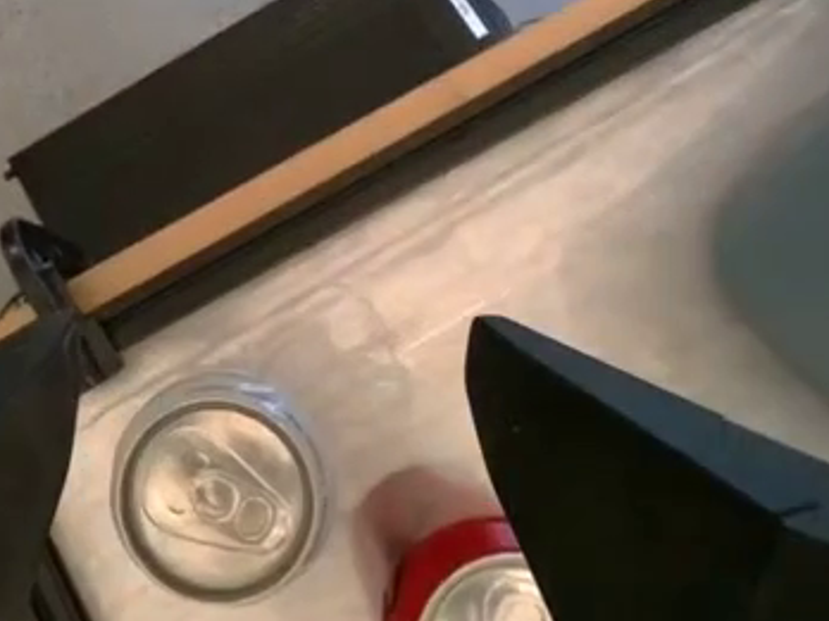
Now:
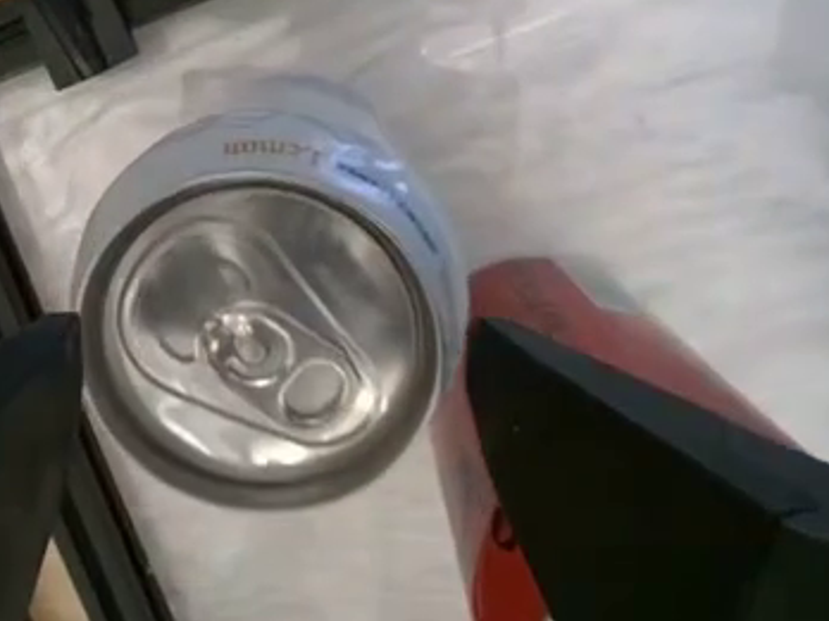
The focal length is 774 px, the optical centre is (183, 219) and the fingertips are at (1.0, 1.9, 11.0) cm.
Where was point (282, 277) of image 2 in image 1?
[228, 457]
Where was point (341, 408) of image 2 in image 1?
[275, 531]
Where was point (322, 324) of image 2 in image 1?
[253, 480]
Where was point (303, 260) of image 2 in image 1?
[240, 447]
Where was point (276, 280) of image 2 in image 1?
[224, 459]
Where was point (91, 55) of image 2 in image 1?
[92, 370]
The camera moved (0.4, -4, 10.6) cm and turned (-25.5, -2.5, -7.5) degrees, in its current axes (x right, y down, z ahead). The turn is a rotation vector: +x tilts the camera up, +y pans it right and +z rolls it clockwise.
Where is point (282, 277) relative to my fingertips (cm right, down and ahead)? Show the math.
Same point in image 1: (228, 457)
Lens distortion: small
Without the rotation = (228, 457) rotated by (25.5, 2.5, 7.5) degrees = (252, 112)
Parallax in y = 112 - 277 = -165 px
Pixels from centre = 112 - 219 = -107 px
Depth = (focal length · move down - pixels from centre · move ahead) / parallax = (774 · (-4) - (-107) · 10.6) / (-165) = (-3096 - (-1134.2)) / (-165) = -1961.8 / (-165) = 11.9 cm
Right of the camera = (x - centre x) · depth / focal length = (282 - 183) · 11.9 / 774 = 1.5 cm
Down from the camera = (y - centre y) · depth / focal length = (277 - 219) · 11.9 / 774 = 0.9 cm
Offset = (right, down, depth) - fingertips = (1.5, 0.9, 11.9) - (1.0, 1.9, 11.0) = (0.5, -1.0, 0.9) cm
Between the fingers? maybe
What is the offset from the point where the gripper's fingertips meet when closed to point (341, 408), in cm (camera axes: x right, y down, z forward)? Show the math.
Same point in image 1: (275, 531)
Lens distortion: small
Without the rotation = (275, 531) rotated by (25.5, 2.5, 7.5) degrees = (285, 183)
Parallax in y = 183 - 408 = -225 px
Pixels from centre = 183 - 219 = -36 px
Depth = (focal length · move down - pixels from centre · move ahead) / parallax = (774 · (-4) - (-36) · 10.6) / (-225) = (-3096 - (-381.6)) / (-225) = -2714.4 / (-225) = 12.1 cm
Right of the camera = (x - centre x) · depth / focal length = (341 - 183) · 12.1 / 774 = 2.5 cm
Down from the camera = (y - centre y) · depth / focal length = (408 - 219) · 12.1 / 774 = 3.0 cm
Offset = (right, down, depth) - fingertips = (2.5, 3.0, 12.1) - (1.0, 1.9, 11.0) = (1.5, 1.1, 1.1) cm
Between the fingers? maybe
